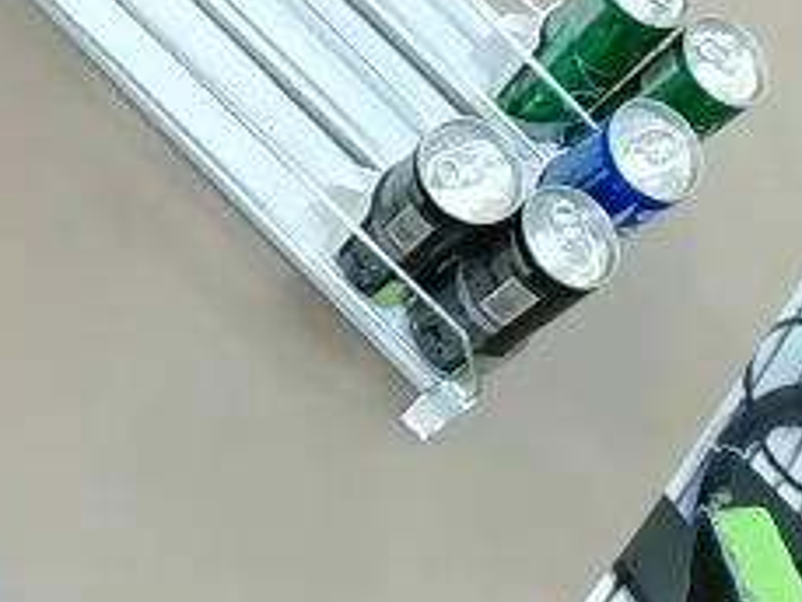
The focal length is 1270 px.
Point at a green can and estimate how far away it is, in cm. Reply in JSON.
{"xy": [625, 8], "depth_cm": 59.7}
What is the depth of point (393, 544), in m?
0.609
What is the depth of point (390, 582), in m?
0.601
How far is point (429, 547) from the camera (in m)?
0.613
